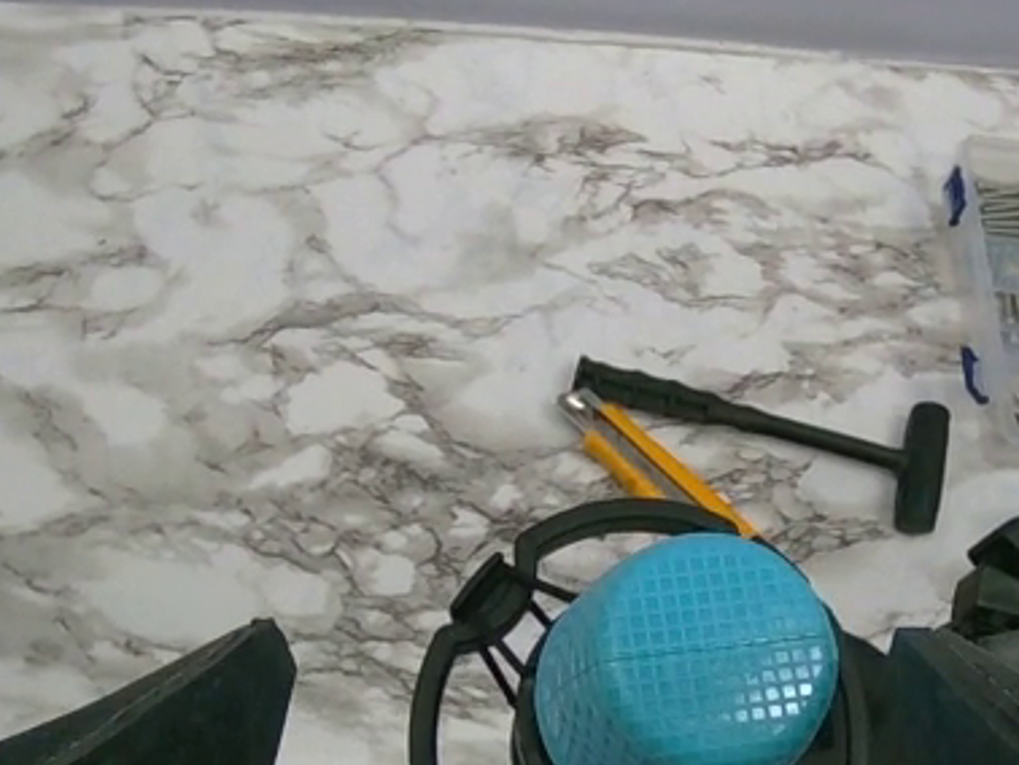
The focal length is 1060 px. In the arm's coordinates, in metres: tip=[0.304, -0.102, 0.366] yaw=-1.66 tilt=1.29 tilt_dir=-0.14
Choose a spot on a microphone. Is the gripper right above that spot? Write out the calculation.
Microphone: at (683, 688)
Going straight down, the gripper lands at: (595, 657)
Gap right in the picture ≈ 0.011 m
Gap up in the picture ≈ -0.004 m
Picture right, in the arm's axes = (cos(yaw), sin(yaw)) = (cos(-1.66), sin(-1.66)) = (-0.089, -0.996)
Picture up, in the arm's axes = (-sin(yaw), cos(yaw)) = (0.996, -0.089)
Move = gap right × picture right + gap up × picture up = 0.011 × (-0.089, -0.996) + (-0.004) × (0.996, -0.089) = (-0.005, -0.011) m
Goal = tip + move = (0.304, -0.102) + (-0.005, -0.011) = (0.299, -0.113) m
Distance to move = √((-0.005)² + (-0.011)²) = 0.012 m
Lined up (within 0.02 m)? 0.012 < 0.02, so yes
